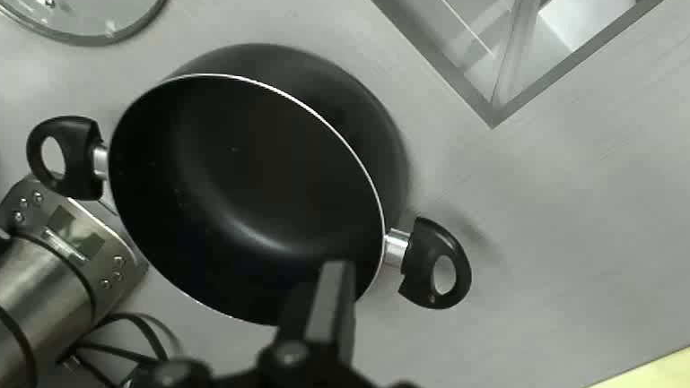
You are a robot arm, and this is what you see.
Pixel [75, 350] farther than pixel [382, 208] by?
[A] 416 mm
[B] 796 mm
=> [A]
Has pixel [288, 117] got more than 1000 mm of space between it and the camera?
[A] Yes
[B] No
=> [B]
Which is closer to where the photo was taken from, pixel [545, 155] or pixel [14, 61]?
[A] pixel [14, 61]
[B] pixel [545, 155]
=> [B]
